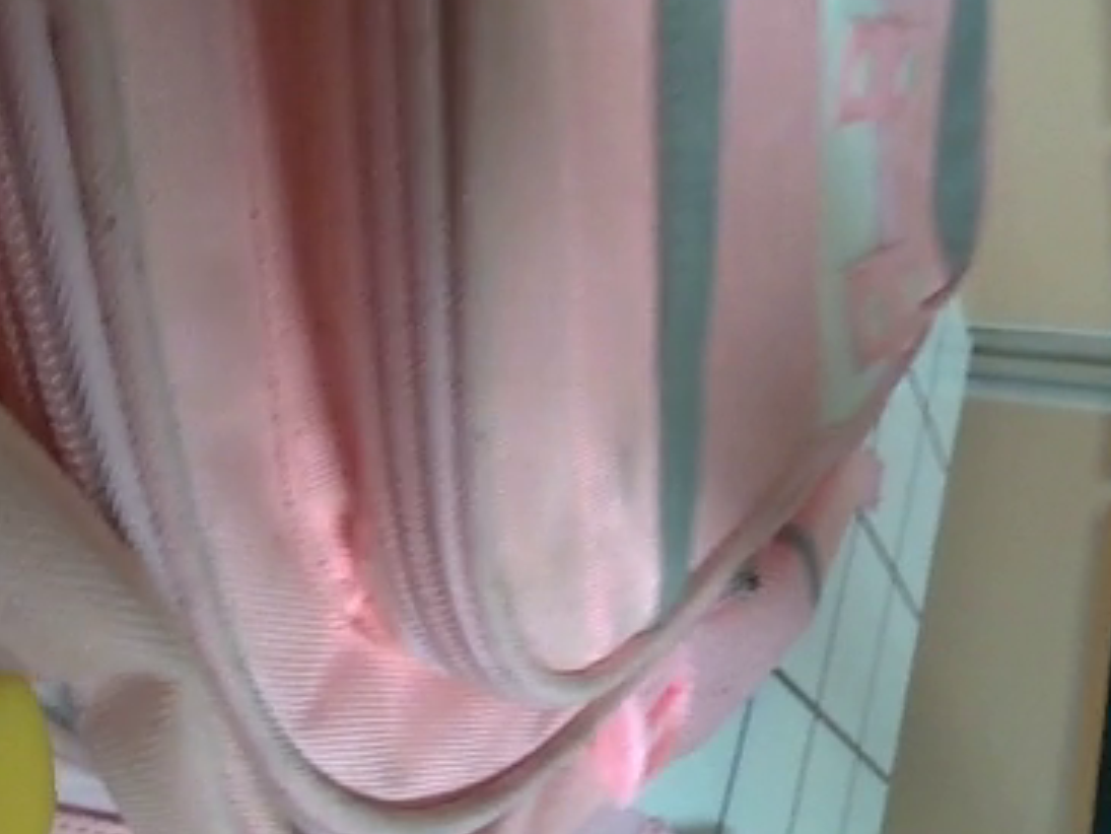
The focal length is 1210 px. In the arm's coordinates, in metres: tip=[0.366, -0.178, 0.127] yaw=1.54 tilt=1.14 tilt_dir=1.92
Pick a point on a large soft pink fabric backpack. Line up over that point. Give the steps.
Large soft pink fabric backpack: at (363, 171)
Where the gripper would land: (168, 635)
Offset right in the picture ≈ 0.024 m
Offset up in the picture ≈ 0.043 m
Picture right, in the arm's axes = (cos(yaw), sin(yaw)) = (cos(1.54), sin(1.54)) = (0.031, 1.000)
Picture up, in the arm's axes = (-sin(yaw), cos(yaw)) = (-1.000, 0.031)
Move = offset right · picture right + offset up · picture up = 0.024 · (0.031, 1.000) + 0.043 · (-1.000, 0.031) = (-0.042, 0.025) m
New position = tip + move = (0.366, -0.178) + (-0.042, 0.025) = (0.324, -0.153) m
Distance to move = √((-0.042)² + 0.025²) = 0.049 m
Lined up before moving (within 0.02 m)? 0.049 ≥ 0.02, so no
